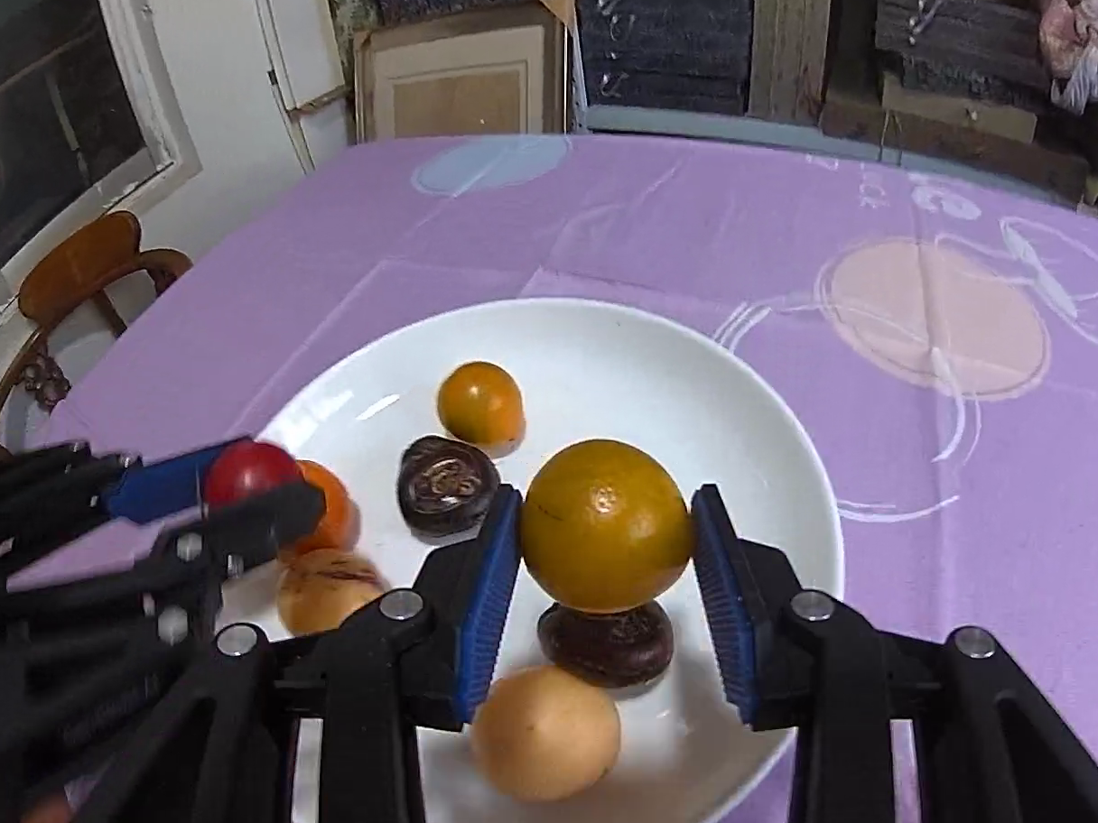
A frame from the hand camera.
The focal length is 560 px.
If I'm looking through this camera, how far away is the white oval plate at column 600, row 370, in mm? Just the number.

268

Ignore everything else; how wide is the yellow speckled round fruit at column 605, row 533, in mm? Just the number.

35

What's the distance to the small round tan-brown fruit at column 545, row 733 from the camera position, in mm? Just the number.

133

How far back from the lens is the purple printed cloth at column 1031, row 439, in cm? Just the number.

22.6

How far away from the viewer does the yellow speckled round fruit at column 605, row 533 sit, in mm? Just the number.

104

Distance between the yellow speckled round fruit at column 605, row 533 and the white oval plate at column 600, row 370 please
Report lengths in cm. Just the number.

16.6

